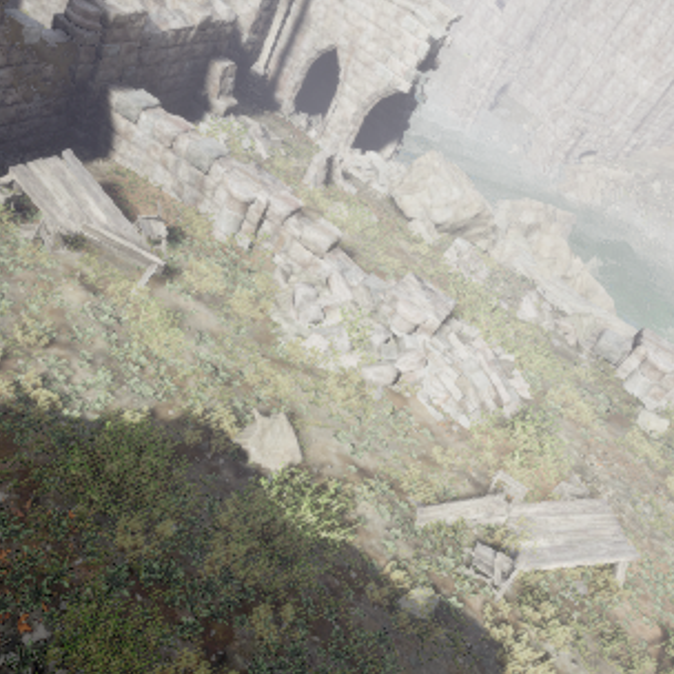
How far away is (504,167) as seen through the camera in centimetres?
4161

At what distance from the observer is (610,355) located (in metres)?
19.3

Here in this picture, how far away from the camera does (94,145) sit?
57.6 feet

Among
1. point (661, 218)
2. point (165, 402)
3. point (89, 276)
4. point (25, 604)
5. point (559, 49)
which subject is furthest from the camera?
point (559, 49)

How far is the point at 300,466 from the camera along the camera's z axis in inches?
461

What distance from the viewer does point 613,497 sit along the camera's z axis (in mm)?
14440

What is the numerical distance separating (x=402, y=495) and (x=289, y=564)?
3.07 m

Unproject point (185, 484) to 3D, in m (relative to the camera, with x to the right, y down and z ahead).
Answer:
(-2.27, 2.16, 10.28)

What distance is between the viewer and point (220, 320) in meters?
13.9

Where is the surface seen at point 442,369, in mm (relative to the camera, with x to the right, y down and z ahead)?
(2121, 662, 15081)

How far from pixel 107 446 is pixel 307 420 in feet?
12.1

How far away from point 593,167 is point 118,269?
33.9 meters

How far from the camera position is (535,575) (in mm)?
11733

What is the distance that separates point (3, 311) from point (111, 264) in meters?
2.78

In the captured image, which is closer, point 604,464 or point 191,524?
point 191,524

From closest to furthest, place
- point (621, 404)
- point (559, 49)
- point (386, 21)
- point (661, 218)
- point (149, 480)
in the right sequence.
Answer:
1. point (149, 480)
2. point (621, 404)
3. point (386, 21)
4. point (661, 218)
5. point (559, 49)

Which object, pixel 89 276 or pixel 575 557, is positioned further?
pixel 89 276

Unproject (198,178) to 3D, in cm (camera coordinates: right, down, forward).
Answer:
(-336, -378, 1659)

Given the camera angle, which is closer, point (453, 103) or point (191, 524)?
point (191, 524)

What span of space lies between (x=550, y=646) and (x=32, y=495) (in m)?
7.79

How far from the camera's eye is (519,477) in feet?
43.6

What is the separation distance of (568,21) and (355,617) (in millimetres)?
47510

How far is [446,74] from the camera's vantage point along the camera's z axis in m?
52.6
